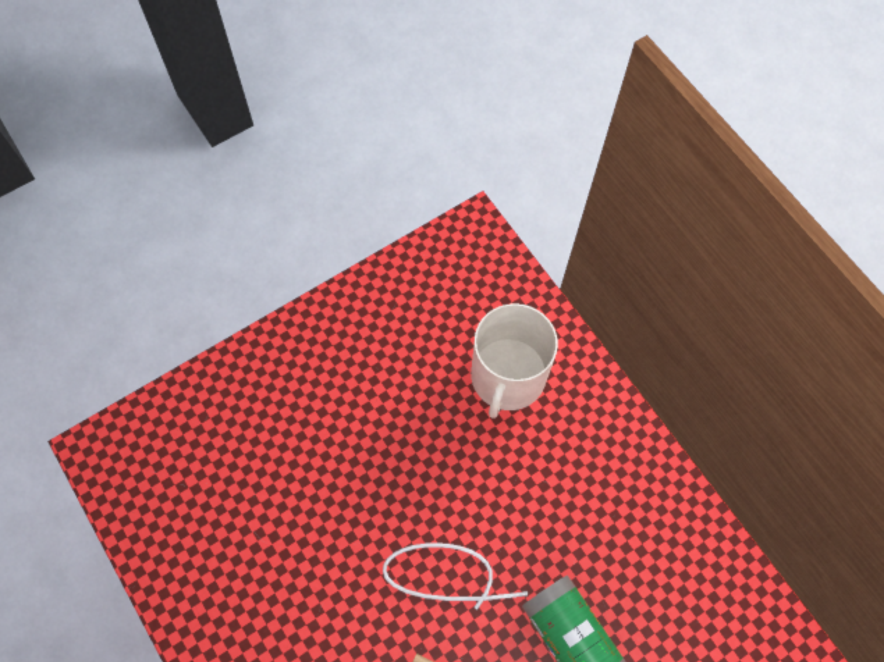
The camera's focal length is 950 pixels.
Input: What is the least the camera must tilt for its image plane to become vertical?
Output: 68 deg
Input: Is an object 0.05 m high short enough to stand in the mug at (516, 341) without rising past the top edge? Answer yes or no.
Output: yes
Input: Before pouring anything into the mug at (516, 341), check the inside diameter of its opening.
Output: 0.09 m
